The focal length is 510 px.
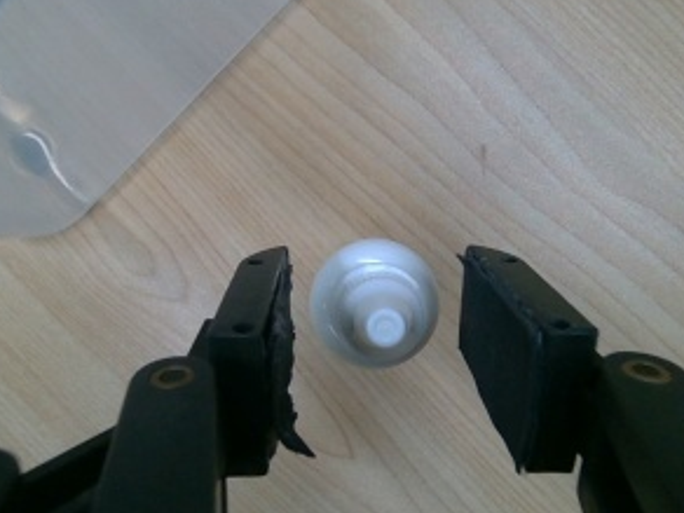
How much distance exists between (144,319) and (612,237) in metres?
0.156

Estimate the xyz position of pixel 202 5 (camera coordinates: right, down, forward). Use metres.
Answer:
(-0.046, -0.082, 0.165)

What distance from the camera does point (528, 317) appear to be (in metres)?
0.076

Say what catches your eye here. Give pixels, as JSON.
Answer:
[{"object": "small white bottle", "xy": [375, 305]}]

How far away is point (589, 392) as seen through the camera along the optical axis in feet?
0.239

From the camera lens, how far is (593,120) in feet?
0.543

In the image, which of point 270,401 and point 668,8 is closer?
point 270,401

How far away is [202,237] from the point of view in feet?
0.550

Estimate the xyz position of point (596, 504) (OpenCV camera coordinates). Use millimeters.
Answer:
(34, 33, 68)

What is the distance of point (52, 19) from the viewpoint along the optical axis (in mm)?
166

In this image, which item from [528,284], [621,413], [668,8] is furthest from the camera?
[668,8]

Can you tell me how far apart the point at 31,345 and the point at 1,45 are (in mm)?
101

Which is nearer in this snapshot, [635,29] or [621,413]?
[621,413]

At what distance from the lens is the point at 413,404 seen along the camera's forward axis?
0.168 m

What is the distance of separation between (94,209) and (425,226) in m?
0.109

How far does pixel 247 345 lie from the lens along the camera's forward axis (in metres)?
0.074

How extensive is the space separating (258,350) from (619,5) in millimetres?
166

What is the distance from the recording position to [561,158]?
0.544 feet
